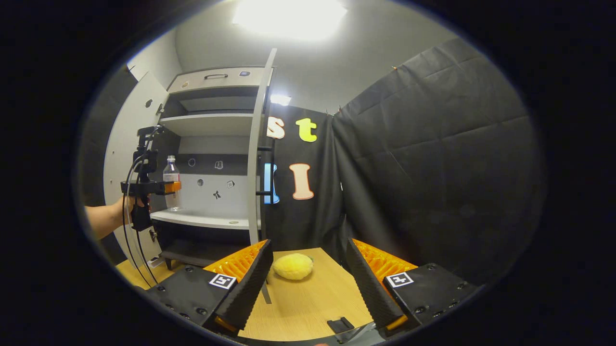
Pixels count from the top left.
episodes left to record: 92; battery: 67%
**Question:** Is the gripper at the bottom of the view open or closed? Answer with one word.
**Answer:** open

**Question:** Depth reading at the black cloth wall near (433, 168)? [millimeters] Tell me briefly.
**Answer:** Roughly 491 mm from the viewpoint.

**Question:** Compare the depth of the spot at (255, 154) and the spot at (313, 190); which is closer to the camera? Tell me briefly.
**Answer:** It's the spot at (255, 154).

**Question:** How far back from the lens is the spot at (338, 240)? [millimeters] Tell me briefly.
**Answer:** 1102 mm.

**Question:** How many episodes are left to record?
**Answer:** 92 episodes

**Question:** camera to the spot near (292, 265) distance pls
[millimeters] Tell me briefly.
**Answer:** Somewhere near 572 mm.

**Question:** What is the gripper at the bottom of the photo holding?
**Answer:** nothing

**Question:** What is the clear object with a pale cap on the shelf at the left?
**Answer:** It is a clear plastic bottle.

